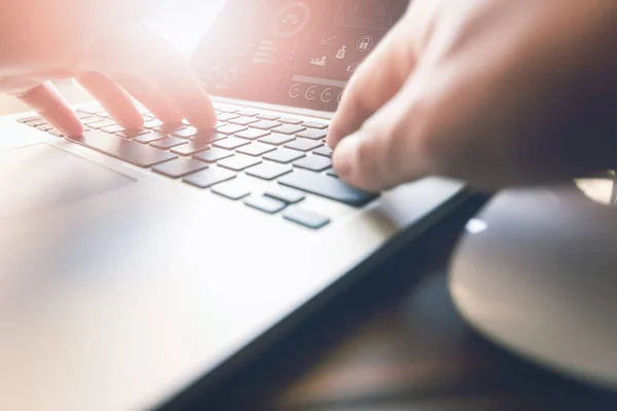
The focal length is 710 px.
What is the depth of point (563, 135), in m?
0.288
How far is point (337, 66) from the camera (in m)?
0.557
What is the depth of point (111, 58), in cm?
53.7
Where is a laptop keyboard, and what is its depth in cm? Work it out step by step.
Location: (231, 157)
Endpoints: (19, 120), (376, 194)
Apparent size = sqrt((376 - 19)^2 + (194 - 120)^2) = 365 px
Real size ≈ 23.2 cm
Depth = focal length * real size / apparent size = 710 * 23.2 / 365 = 45.1 cm
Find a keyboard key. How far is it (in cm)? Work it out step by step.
Location: (123, 149)
Endpoints: (69, 139), (176, 157)
Apparent size = sqrt((176 - 69)^2 + (157 - 139)^2) = 109 px
Real size ≈ 7.4 cm
Depth = focal length * real size / apparent size = 710 * 7.4 / 109 = 48.2 cm
